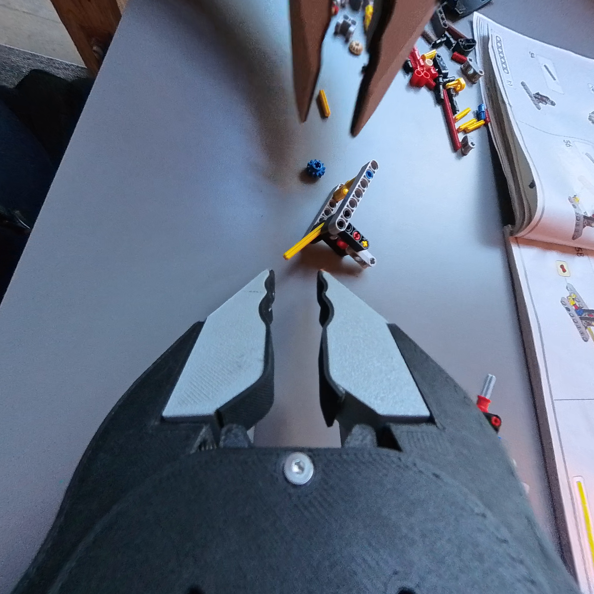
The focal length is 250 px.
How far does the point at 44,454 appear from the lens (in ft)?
0.40

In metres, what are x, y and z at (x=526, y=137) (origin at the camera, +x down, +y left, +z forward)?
(-0.141, -0.204, 0.221)

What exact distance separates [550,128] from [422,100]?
130mm

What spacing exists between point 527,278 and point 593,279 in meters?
0.07

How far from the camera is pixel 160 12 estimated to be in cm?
19.2

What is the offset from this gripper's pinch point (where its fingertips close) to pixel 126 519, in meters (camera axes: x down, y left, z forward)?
(0.052, 0.029, -0.110)

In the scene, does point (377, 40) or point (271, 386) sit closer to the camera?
point (271, 386)

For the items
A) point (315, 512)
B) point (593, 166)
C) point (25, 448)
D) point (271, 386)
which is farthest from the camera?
point (593, 166)

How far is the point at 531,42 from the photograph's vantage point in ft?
0.94

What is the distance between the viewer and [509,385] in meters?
0.18

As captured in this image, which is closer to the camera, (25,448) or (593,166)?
(25,448)

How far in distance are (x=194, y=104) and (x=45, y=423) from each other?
21.7 centimetres

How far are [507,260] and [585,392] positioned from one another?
11.4cm

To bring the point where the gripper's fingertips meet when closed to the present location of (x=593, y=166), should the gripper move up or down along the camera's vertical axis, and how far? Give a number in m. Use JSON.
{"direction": "up", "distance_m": 0.105}

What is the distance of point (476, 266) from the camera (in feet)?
0.66

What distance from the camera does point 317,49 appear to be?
12.8 centimetres

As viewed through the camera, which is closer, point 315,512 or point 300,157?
point 315,512

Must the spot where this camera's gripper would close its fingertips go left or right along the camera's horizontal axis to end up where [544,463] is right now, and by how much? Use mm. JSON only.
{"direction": "right", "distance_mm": 174}

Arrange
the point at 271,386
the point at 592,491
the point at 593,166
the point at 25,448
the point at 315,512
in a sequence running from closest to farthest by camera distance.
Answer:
the point at 315,512
the point at 271,386
the point at 25,448
the point at 592,491
the point at 593,166

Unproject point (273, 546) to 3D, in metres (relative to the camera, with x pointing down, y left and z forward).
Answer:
(0.040, 0.004, 0.040)

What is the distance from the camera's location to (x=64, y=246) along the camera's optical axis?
14.3cm

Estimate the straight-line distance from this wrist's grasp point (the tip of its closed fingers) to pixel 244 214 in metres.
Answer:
0.06

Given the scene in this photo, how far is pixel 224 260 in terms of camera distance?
160 mm

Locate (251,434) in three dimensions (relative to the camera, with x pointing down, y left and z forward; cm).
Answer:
(7.4, 2.4, 13.4)

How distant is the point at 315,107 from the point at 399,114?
78 millimetres

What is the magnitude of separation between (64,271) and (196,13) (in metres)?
0.23

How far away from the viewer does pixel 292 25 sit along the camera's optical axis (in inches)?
4.99
